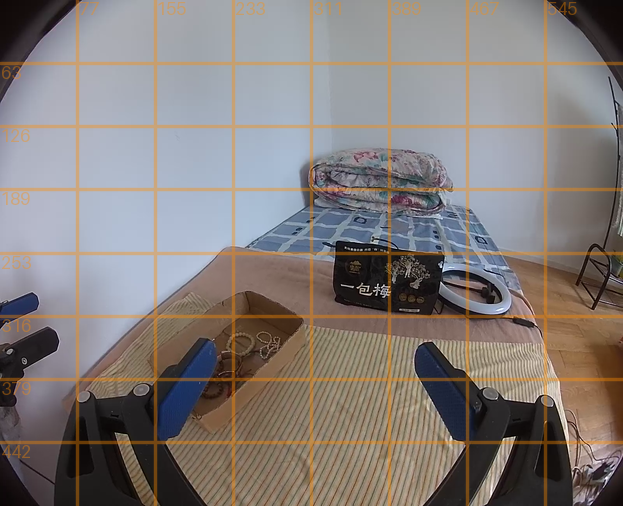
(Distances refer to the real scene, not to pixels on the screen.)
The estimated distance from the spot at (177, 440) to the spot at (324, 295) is 45.1 cm.
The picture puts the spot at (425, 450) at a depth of 24.1 cm.
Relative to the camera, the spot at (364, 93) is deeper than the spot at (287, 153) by 21.3 cm.
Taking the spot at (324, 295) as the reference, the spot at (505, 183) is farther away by 58.7 cm.
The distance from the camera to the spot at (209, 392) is 33.7 cm.
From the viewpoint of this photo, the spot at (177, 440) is 26.0 cm away.
